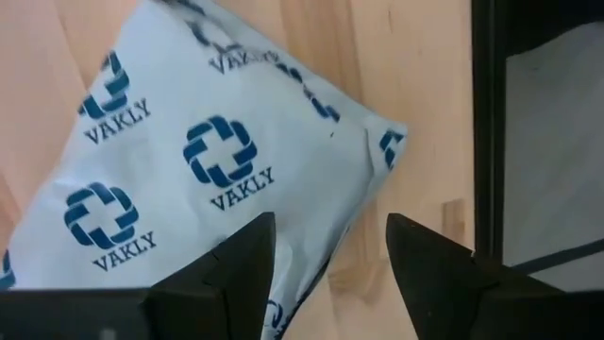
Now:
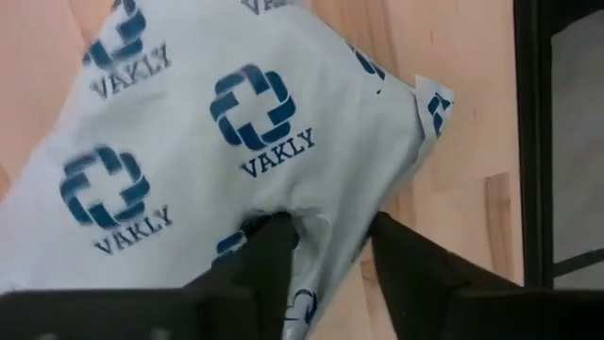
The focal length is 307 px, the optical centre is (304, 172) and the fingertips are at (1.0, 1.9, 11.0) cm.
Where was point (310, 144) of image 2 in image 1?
[270, 181]
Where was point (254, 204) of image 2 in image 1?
[224, 232]
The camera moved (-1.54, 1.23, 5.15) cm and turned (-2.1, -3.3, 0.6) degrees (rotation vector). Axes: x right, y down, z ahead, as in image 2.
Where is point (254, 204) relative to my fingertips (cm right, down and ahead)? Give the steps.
Same point in image 1: (224, 232)
Lens distortion: small
With the camera's turn undone = (224, 232) rotated by (2.1, 3.3, -0.6) degrees = (244, 220)
Parallax in y = 220 − 204 = 16 px
Pixels from centre = 220 − 172 = 48 px
Depth = (focal length × move down − pixels from centre × move ahead) / parallax = (307 × 1.23 − 48 × 5.15) / 16 = (377.61 − 247.2) / 16 = 130.41 / 16 = 8.2 cm
Right of the camera = (x − centre x) × depth / focal length = (254 − 304) × 8.2 / 307 = -1.3 cm
Down from the camera = (y − centre y) × depth / focal length = (204 − 172) × 8.2 / 307 = 0.9 cm
From the fingertips = (right, down, depth) − fingertips = (-1.3, 0.9, 8.2) − (1.0, 1.9, 11.0) = (-2.3, -1.0, -2.8) cm
Is that point where the fingertips would close? no
